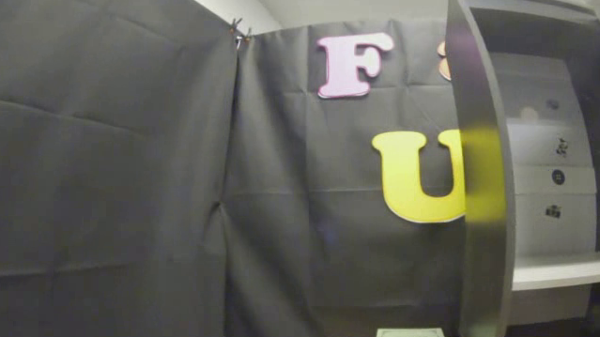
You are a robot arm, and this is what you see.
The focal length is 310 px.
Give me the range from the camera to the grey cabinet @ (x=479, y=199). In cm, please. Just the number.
52.6

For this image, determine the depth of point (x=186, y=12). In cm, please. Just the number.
96.3

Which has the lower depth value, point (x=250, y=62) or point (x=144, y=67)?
point (x=144, y=67)

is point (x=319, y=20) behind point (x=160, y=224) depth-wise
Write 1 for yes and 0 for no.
1

